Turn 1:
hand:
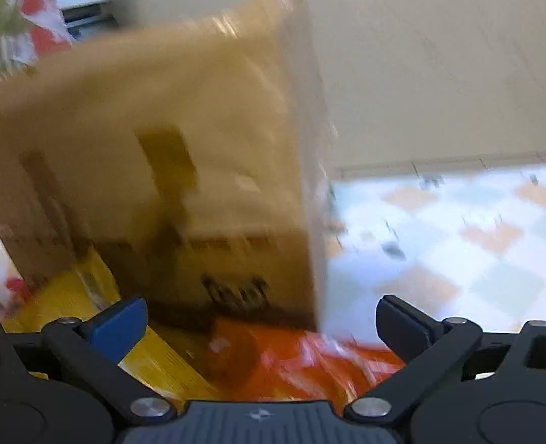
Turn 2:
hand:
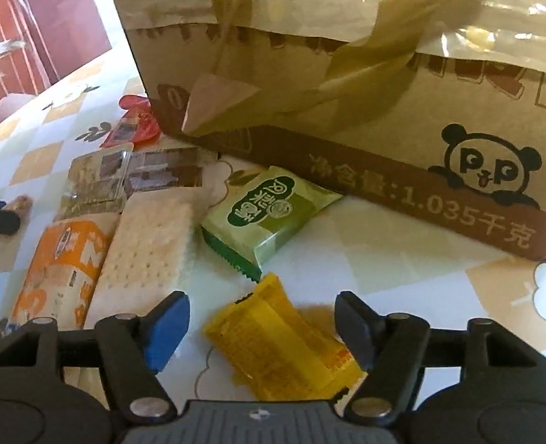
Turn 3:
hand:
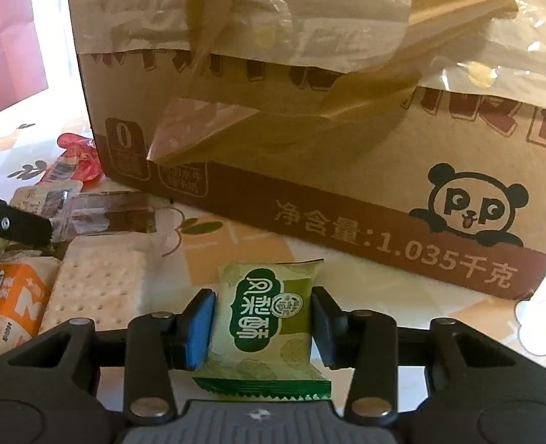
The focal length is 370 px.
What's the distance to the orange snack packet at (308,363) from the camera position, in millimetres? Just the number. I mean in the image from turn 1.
190

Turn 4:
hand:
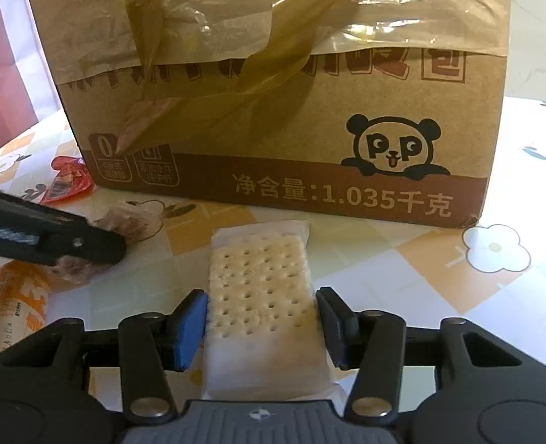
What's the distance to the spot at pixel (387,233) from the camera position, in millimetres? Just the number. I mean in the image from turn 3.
179

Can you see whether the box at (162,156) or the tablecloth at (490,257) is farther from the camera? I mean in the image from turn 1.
tablecloth

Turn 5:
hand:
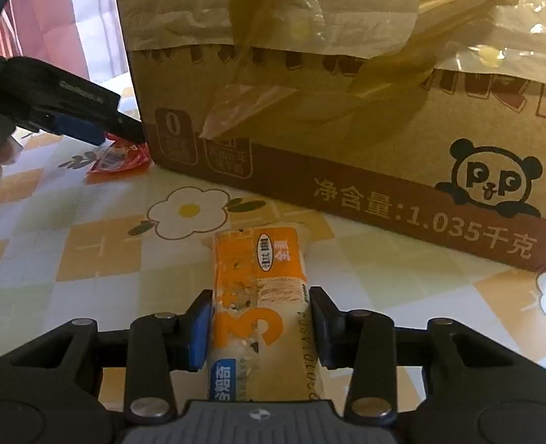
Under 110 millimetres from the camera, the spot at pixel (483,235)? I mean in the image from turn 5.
nope

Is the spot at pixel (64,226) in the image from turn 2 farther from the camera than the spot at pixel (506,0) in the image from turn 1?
nope

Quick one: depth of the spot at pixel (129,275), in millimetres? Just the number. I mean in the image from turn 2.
178

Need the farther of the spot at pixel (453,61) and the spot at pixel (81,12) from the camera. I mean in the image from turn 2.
spot at pixel (81,12)

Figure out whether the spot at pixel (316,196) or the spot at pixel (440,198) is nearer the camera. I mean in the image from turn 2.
spot at pixel (440,198)

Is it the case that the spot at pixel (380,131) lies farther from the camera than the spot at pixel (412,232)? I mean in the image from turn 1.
yep

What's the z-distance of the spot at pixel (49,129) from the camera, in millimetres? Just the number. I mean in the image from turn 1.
204

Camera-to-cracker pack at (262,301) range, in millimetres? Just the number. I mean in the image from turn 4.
134

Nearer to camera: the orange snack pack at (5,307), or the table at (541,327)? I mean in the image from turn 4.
table

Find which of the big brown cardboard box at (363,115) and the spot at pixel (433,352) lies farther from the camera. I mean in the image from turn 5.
big brown cardboard box at (363,115)

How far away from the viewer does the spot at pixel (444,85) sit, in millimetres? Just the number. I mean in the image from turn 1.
1270

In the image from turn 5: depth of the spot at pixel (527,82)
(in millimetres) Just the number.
124

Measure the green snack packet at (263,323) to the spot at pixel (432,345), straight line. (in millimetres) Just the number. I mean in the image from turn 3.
60

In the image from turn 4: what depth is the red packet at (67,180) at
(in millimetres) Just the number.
315

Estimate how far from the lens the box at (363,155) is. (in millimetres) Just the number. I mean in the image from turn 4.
190

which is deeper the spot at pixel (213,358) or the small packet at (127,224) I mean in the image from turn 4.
small packet at (127,224)

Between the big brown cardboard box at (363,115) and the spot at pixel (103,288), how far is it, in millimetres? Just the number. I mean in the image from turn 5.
165

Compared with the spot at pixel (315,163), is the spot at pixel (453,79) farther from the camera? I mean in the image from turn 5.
nope

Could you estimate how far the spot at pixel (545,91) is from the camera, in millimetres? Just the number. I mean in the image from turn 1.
1173

